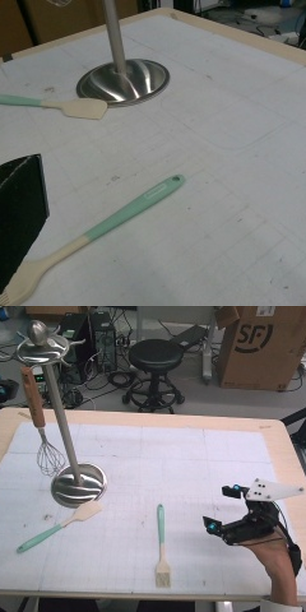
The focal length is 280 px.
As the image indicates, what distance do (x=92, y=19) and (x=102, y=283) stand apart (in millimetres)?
1879

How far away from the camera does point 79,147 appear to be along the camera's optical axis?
329 millimetres

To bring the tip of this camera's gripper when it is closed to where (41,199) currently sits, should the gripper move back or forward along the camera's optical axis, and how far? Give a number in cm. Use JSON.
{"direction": "back", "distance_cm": 2.9}

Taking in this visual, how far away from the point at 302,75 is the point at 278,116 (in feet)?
0.37

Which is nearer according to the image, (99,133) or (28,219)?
(28,219)

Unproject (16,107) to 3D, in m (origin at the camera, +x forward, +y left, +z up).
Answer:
(0.413, 0.207, 0.068)

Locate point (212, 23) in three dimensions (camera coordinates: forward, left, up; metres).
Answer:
(0.611, -0.131, 0.286)

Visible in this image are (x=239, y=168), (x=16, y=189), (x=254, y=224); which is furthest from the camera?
(x=239, y=168)

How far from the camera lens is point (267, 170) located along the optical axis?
27.5 centimetres

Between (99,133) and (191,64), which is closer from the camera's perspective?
(99,133)

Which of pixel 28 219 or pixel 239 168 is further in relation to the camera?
pixel 239 168

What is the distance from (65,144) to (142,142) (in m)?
0.09

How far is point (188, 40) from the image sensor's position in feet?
1.75

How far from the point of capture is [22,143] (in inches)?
13.61

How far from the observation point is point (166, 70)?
0.44 metres

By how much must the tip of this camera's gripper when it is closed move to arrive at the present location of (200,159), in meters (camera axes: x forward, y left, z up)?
(0.182, -0.044, -0.001)

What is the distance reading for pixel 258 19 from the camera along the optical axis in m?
2.31

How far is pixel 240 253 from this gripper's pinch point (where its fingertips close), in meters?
0.14

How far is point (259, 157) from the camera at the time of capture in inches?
11.37

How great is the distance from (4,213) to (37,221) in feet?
0.05

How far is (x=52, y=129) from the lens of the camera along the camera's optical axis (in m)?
0.36

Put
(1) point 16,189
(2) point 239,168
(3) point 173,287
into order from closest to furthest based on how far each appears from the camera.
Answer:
(1) point 16,189
(3) point 173,287
(2) point 239,168

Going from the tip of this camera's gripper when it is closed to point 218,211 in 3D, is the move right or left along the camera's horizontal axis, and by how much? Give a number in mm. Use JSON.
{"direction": "right", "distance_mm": 51}

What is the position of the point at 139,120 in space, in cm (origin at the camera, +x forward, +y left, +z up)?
(35.7, 1.7, 4.2)

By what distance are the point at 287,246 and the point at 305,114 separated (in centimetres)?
18.6

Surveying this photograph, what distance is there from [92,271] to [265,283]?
129 mm

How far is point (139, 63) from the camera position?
1.496 feet
